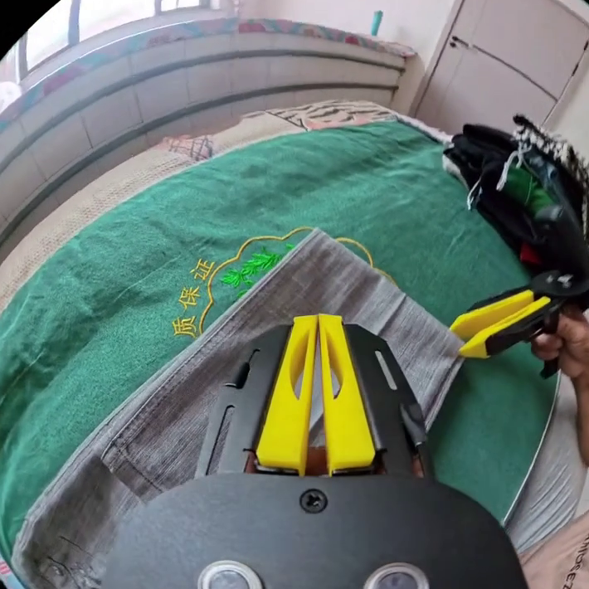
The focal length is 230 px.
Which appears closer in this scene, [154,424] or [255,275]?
[154,424]

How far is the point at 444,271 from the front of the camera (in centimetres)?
37.0

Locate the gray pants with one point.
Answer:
[318, 307]

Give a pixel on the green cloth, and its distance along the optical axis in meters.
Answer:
(128,265), 0.322 meters

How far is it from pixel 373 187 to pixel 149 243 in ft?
1.500

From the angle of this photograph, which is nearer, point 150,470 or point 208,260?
point 150,470

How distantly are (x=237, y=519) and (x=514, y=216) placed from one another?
27.74 inches

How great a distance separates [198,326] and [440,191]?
0.648m

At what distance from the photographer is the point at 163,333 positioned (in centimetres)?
28.5

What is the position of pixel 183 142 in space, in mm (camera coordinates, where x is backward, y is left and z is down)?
(-556, 322, -436)

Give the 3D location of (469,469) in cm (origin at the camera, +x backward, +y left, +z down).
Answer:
(-20.2, -23.9, 23.8)

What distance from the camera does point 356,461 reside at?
0.181 feet

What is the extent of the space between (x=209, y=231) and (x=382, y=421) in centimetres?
37.5

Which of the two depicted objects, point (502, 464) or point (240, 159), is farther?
point (240, 159)

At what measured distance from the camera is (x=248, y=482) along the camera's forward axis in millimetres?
46

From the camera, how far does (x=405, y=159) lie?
585mm

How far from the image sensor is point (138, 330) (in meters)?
0.285

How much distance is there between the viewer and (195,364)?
236 mm

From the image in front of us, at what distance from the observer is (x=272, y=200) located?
1.377 ft
